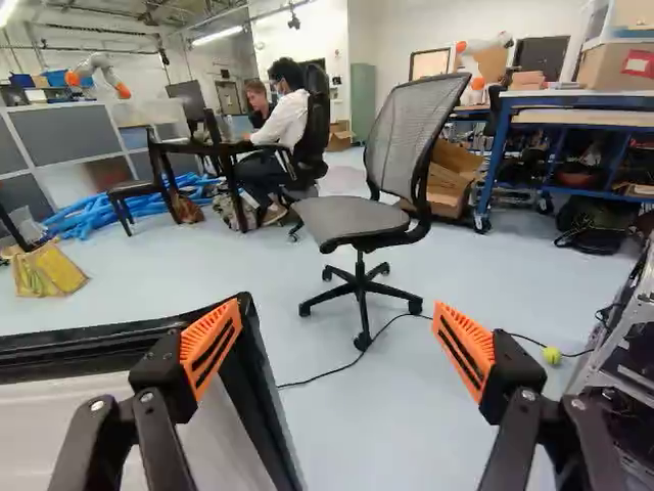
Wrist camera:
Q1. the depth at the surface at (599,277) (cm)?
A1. Approximately 147.7 centimetres.

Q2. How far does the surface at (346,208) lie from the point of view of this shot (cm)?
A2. It's roughly 112.7 centimetres from the lens.

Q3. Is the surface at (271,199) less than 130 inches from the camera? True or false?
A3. true

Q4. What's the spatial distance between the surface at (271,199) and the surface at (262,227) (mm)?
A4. They're about 293 millimetres apart.

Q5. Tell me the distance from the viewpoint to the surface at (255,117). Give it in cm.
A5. Depth: 239.5 centimetres.

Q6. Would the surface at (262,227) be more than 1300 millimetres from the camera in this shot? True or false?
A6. true

